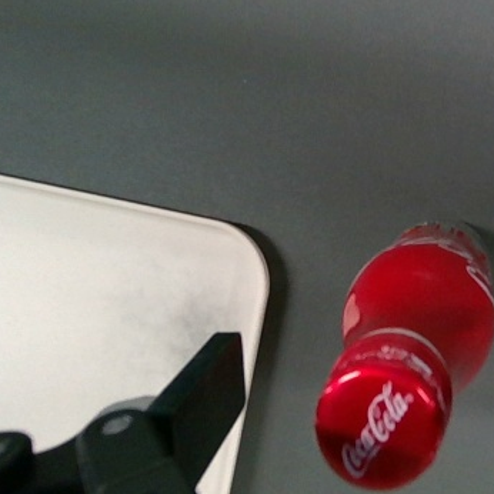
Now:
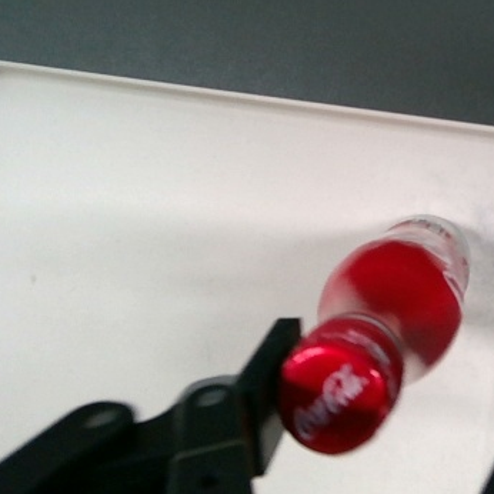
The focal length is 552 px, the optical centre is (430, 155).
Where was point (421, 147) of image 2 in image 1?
[138, 230]
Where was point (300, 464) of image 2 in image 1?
out of view
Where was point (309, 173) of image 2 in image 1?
[26, 249]
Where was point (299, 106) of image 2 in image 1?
[19, 180]
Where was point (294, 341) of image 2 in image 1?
on the gripper
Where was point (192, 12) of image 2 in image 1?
out of view
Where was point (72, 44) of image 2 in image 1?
out of view
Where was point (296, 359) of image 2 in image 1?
on the gripper
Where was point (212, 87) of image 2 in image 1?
out of view
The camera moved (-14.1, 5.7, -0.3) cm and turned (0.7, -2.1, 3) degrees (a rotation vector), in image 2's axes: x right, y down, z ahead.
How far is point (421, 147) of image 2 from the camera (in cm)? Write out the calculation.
Same point in image 1: (138, 230)
Lens distortion: small
Without the rotation = (138, 230) rotated by (-0.7, 2.1, -3) degrees = (167, 250)
Parallax in x = 167 - 421 = -254 px
Pixels from centre = 167 - 430 = -263 px
Depth = (focal length * move right - pixels from centre * move ahead) / parallax = (552 * (-14.1) - (-263) * (-0.3)) / (-254) = (-7783.2 - 78.9) / (-254) = -7862.1 / (-254) = 31.0 cm
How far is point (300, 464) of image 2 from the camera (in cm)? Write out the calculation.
Same point in image 1: out of view, so can't triangulate
Depth: about 30.5 cm
